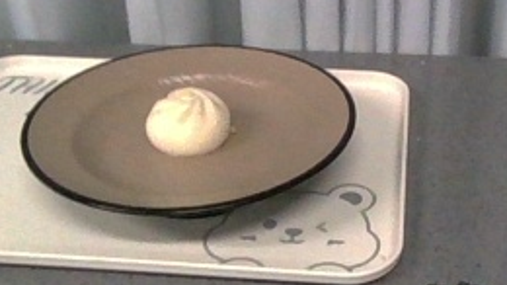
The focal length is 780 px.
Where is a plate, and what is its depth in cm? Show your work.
Pixel: (86, 147)
Endpoints: (22, 130), (351, 130)
Apparent size = 351 − 22 = 329 px
Real size ≈ 22.0 cm
Depth = focal length × real size ÷ apparent size = 780 × 22.0 ÷ 329 = 52.2 cm
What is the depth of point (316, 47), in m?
0.74
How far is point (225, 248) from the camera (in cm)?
47.9
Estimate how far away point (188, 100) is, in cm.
53.6
